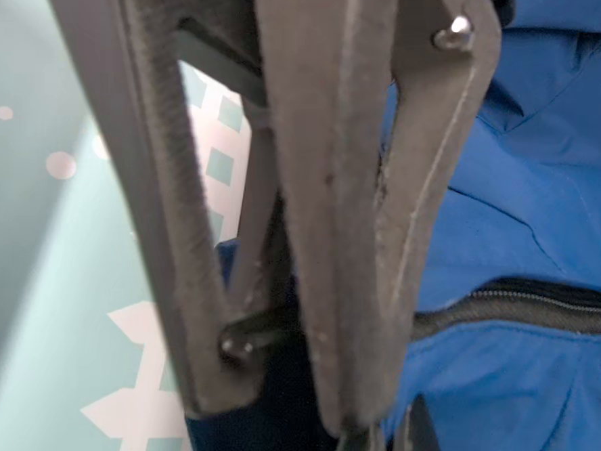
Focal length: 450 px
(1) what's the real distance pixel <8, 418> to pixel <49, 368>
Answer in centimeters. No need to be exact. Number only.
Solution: 3
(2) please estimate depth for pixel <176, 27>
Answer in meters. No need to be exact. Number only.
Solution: 0.07
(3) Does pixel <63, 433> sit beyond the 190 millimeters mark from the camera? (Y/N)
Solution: Y.
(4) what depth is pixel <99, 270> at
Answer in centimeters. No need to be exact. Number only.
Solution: 39
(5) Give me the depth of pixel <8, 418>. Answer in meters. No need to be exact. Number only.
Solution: 0.34
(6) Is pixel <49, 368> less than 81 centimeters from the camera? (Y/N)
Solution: Y.
